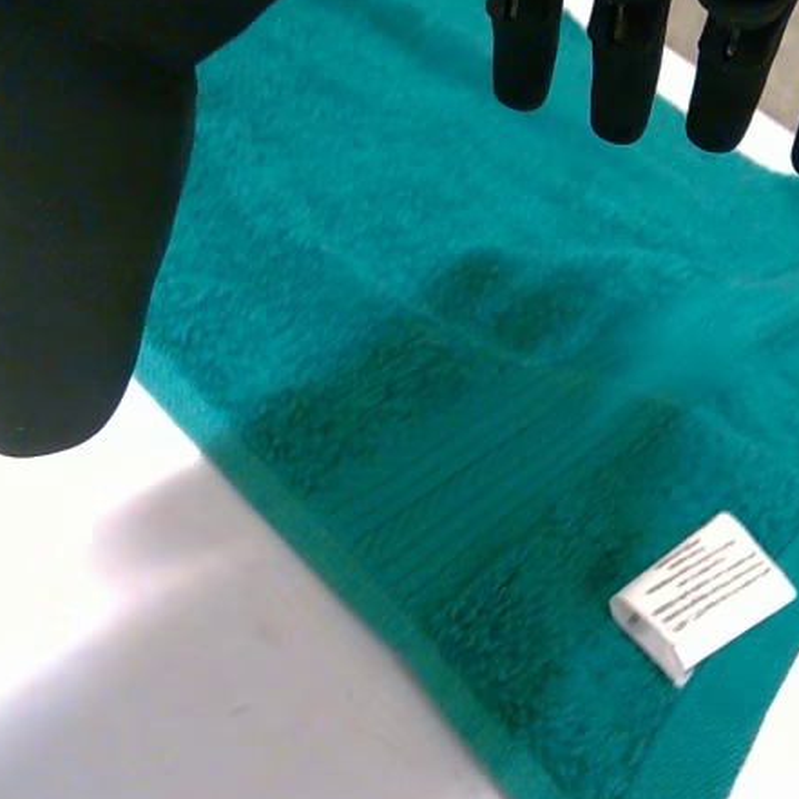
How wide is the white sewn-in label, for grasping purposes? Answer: 2.3 cm
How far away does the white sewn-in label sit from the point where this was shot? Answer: 16.3 cm
